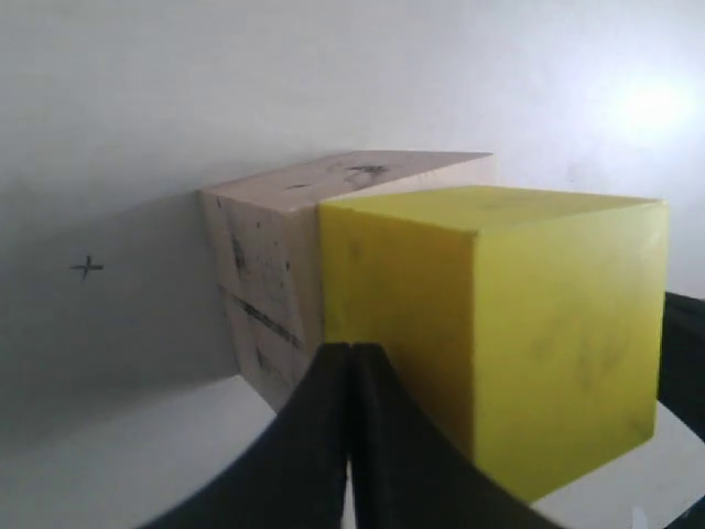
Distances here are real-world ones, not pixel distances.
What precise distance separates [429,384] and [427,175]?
0.232 ft

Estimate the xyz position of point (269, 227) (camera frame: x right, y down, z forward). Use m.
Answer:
(-0.023, -0.003, 0.150)

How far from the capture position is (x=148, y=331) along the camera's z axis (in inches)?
8.05

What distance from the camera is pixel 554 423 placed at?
0.367 ft

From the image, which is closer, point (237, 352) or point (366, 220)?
point (366, 220)

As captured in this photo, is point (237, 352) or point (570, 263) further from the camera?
point (237, 352)

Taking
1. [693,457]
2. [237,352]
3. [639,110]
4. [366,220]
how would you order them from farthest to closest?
[693,457] > [639,110] > [237,352] > [366,220]

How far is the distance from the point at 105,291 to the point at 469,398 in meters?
0.144

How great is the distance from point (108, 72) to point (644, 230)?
16.9cm

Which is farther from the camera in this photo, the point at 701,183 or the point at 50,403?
the point at 701,183

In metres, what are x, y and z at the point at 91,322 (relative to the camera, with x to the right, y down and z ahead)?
(-0.092, 0.029, 0.194)

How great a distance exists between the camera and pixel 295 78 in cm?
22.0

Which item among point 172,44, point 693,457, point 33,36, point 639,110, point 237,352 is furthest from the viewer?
point 693,457

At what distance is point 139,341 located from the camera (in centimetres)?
20.3

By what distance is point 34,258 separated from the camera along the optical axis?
182 millimetres

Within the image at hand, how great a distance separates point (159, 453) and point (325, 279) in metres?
0.120

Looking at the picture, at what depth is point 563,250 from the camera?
107 mm

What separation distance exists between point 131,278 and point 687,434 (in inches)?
17.68

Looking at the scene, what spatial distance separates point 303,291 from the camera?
0.147 meters

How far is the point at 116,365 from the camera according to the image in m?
0.200

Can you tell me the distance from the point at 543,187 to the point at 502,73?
2.77 inches

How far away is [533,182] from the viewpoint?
30.3 centimetres

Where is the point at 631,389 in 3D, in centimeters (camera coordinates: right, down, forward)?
(6.4, 3.4, 12.5)
